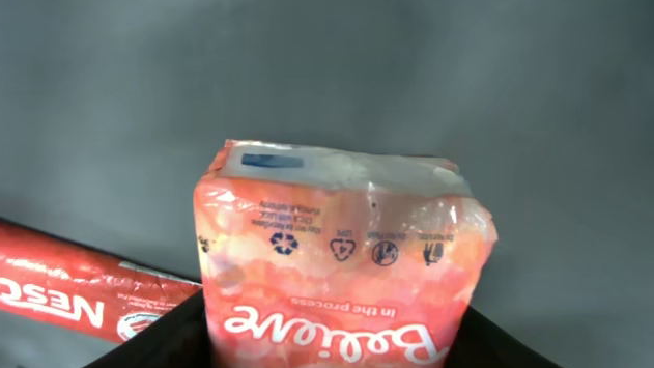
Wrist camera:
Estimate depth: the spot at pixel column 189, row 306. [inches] 3.1 inches
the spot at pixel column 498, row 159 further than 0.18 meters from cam No
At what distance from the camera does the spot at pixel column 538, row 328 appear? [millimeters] 130 millimeters
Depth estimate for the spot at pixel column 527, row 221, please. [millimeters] 112 millimeters
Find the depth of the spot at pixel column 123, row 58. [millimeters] 92 millimeters
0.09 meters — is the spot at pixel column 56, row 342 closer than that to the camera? No
